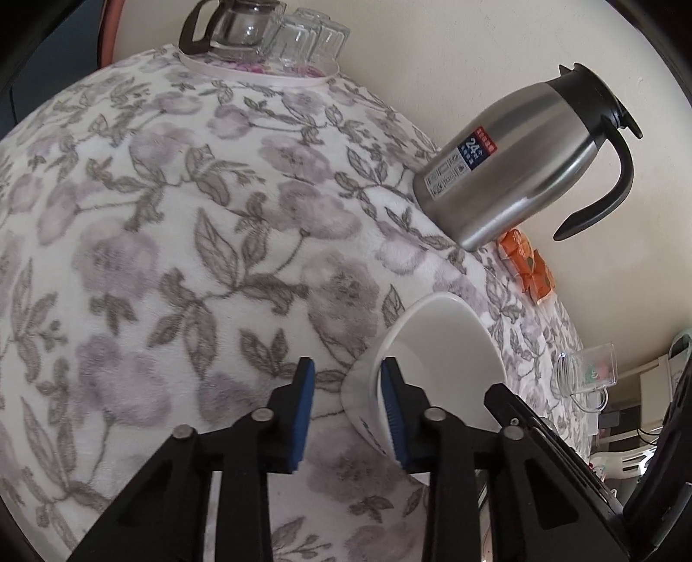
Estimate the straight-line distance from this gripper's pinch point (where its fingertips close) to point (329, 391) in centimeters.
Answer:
4.3

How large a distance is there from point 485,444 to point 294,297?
14.2cm

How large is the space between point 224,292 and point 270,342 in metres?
0.043

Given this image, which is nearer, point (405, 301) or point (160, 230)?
point (160, 230)

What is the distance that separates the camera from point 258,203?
0.180 meters

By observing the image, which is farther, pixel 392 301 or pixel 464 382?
pixel 392 301

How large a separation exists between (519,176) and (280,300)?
0.240 m

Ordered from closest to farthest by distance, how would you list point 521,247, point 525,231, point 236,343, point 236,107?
1. point 236,343
2. point 236,107
3. point 521,247
4. point 525,231

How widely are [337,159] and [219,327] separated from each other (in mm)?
201

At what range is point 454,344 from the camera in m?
0.178

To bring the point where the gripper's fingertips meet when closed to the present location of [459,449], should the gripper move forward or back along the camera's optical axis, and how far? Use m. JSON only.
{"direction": "back", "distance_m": 0.070}

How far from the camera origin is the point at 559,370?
0.334m

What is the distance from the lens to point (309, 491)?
134 mm

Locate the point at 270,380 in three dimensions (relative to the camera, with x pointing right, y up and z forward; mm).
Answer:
(-44, -50, 150)

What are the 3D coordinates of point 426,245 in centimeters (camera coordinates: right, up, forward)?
(8.1, 5.2, 25.4)

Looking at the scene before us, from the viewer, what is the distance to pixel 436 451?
0.065m

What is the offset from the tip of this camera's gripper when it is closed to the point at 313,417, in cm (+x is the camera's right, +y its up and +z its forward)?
(-1.9, -4.0, 2.3)

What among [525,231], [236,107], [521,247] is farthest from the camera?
[525,231]

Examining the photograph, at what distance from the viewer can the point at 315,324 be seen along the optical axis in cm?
17.6

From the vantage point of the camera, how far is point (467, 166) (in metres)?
0.221

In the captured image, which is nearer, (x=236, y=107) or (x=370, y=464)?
(x=370, y=464)

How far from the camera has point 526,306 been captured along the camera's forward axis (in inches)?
12.65

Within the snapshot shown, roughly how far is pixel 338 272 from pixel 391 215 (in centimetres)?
9.4

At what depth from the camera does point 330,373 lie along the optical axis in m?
0.169

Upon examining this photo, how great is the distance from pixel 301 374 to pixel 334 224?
0.440ft

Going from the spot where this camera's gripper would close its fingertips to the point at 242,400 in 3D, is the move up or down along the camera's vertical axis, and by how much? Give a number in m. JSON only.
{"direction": "down", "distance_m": 0.025}

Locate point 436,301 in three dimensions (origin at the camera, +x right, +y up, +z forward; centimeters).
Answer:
(5.5, -0.2, 15.4)
